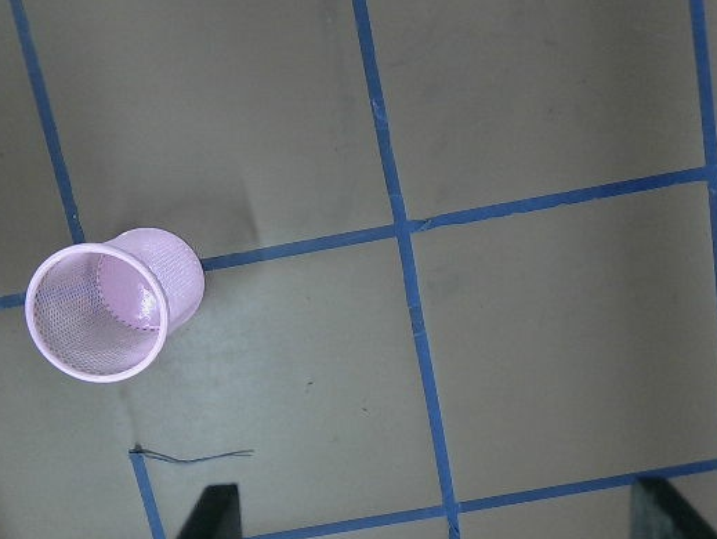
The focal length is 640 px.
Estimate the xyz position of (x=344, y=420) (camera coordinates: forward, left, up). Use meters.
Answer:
(0.524, 0.011, -0.123)

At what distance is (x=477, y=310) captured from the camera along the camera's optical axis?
501 mm

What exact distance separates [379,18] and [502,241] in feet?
0.616

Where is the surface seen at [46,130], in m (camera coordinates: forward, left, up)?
(0.490, 0.234, 0.104)

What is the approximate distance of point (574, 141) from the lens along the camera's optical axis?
47.3cm

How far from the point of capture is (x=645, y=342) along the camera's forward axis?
0.500 m

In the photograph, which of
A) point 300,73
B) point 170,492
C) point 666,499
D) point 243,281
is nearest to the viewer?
point 666,499

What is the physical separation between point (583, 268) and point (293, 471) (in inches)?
11.27

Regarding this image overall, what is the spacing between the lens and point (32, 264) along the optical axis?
511 millimetres

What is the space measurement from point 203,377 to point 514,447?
25.8 centimetres

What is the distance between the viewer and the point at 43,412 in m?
0.534

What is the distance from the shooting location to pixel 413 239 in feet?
1.617

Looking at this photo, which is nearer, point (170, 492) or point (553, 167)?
point (553, 167)

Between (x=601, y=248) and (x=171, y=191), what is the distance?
0.331m

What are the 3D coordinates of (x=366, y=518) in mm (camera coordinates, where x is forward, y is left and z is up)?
(540, -7, -209)

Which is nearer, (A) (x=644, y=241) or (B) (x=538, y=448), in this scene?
(A) (x=644, y=241)

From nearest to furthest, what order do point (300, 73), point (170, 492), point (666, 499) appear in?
point (666, 499) → point (300, 73) → point (170, 492)

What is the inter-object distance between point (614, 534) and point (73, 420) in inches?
18.03

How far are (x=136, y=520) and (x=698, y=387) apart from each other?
1.562 feet

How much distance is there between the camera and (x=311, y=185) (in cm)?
48.8

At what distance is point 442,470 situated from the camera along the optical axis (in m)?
0.529

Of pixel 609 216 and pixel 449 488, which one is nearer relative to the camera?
pixel 609 216

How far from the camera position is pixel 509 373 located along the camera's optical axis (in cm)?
51.0
